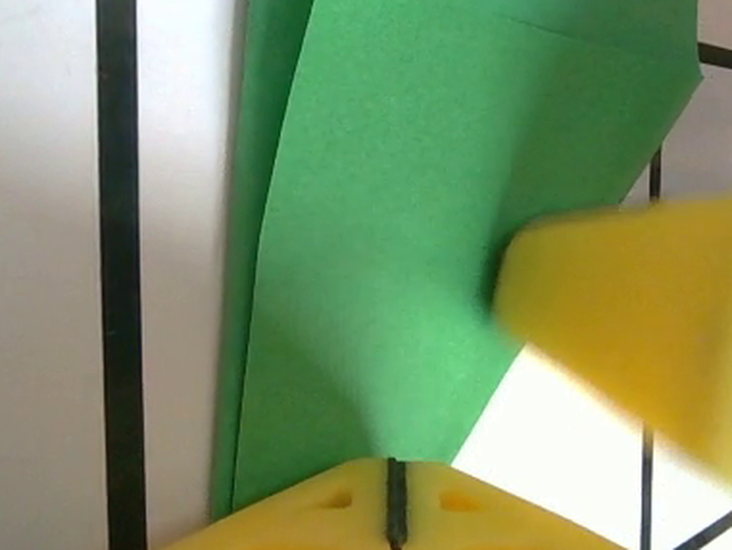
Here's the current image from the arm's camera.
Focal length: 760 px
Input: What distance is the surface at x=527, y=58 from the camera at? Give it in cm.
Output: Approx. 10.9cm.
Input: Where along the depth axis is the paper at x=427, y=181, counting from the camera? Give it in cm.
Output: Approx. 9.9cm.
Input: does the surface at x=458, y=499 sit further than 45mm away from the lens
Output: Yes.
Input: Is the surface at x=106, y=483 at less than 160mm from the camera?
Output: Yes.
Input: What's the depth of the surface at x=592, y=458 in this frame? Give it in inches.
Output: Approx. 5.2in.
